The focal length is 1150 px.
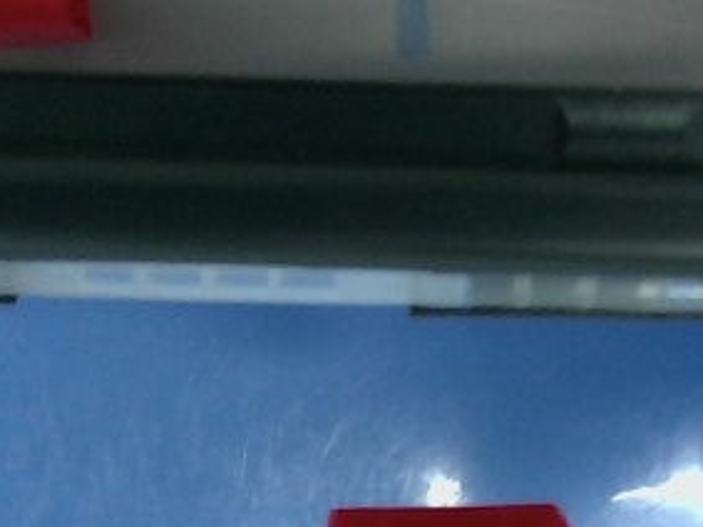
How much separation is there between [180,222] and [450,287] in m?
0.04

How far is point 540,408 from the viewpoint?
0.35 meters

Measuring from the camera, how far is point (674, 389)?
356 millimetres

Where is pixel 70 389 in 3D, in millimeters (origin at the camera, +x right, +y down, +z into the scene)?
(-86, 39, 353)

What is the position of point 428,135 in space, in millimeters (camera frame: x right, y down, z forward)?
(12, -21, 186)

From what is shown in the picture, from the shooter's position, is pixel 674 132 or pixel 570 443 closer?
pixel 674 132

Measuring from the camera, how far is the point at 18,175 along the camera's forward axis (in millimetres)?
180

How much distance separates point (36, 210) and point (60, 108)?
0.060 ft

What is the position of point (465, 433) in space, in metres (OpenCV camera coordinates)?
(0.036, 0.053, 0.355)

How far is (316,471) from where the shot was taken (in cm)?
35.4

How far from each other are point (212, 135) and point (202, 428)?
184mm

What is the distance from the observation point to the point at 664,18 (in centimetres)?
34.9

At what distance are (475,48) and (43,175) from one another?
0.20 m

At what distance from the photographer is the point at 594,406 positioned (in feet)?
1.17

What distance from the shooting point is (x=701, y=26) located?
1.147 ft

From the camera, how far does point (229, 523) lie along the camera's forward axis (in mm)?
354

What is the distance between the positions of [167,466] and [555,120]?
0.21 metres

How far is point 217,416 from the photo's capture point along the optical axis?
0.35 meters

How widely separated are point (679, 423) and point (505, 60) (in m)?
0.12

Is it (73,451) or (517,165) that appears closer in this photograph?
(517,165)

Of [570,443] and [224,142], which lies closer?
[224,142]
